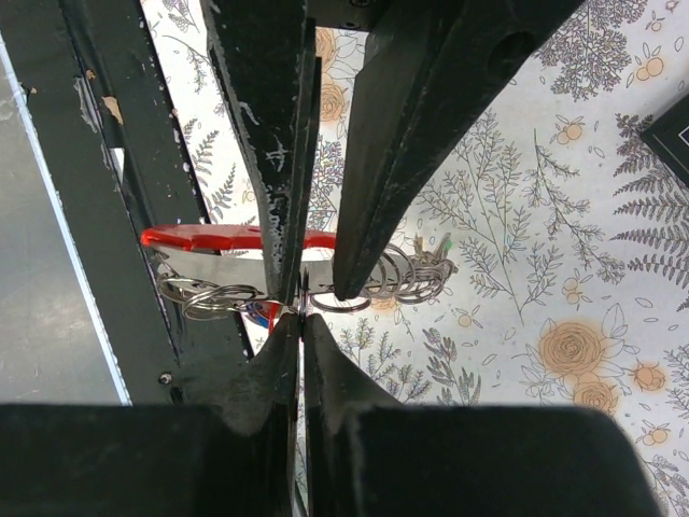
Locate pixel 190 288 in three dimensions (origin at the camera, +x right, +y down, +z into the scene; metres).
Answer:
(-0.051, 0.010, 0.149)

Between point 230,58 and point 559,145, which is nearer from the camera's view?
point 230,58

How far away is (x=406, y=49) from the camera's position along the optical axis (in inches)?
3.66

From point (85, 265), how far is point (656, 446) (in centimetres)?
46.7

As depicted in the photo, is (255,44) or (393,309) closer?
(255,44)

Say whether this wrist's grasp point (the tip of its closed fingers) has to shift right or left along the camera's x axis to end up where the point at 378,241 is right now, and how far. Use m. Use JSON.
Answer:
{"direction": "right", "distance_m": 0.022}

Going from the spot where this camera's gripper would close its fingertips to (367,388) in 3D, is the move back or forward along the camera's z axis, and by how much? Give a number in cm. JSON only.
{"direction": "back", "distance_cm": 6.3}

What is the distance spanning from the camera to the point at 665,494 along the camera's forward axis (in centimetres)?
36.0

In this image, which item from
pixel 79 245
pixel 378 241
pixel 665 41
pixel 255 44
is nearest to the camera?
pixel 255 44

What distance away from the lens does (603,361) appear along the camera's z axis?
0.350m

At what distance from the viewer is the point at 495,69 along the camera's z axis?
0.086 metres

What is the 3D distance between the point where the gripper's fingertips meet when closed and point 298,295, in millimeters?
8

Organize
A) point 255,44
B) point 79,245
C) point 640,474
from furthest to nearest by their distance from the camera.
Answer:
point 79,245 → point 255,44 → point 640,474

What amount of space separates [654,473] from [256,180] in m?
0.398

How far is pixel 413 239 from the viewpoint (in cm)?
35.0

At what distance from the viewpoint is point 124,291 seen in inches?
14.91

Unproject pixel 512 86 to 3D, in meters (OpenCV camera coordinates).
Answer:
(0.114, -0.117, 0.328)

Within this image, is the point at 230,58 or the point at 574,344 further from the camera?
the point at 574,344

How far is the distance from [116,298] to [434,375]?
26.9cm

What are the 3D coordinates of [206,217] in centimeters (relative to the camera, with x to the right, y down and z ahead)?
(-11.1, -3.3, 36.6)

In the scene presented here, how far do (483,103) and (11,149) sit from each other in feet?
1.386

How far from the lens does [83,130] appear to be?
0.361 m

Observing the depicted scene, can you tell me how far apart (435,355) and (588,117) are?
0.645 ft

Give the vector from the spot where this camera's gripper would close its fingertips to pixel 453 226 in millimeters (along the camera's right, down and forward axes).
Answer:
(92, -43, 198)

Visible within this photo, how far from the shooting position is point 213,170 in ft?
1.176

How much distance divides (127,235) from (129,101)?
0.350 feet

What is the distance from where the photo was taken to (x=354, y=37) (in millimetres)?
332
